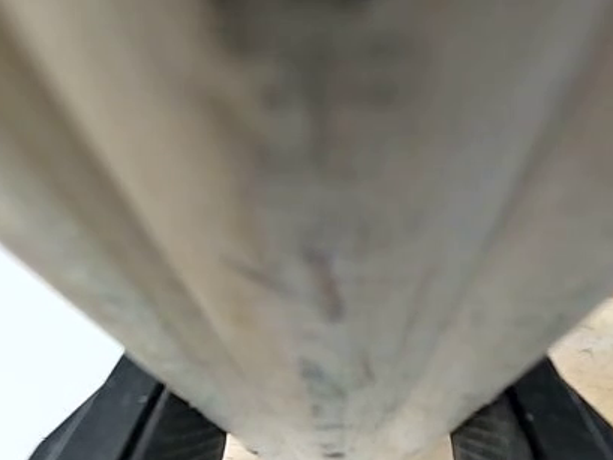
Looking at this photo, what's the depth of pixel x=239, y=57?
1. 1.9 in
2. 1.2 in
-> 2
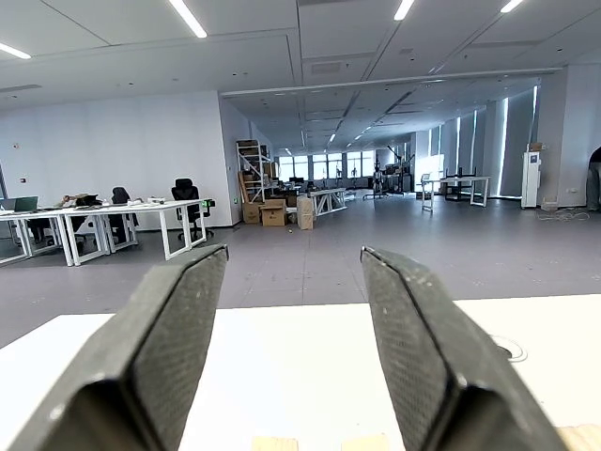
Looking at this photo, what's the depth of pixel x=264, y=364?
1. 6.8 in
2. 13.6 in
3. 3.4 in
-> 2
